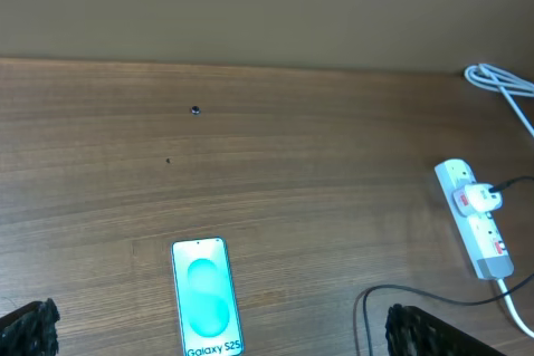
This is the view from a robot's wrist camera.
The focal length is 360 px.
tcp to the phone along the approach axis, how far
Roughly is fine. Around 25 centimeters forward.
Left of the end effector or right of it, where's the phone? Left, no doubt.
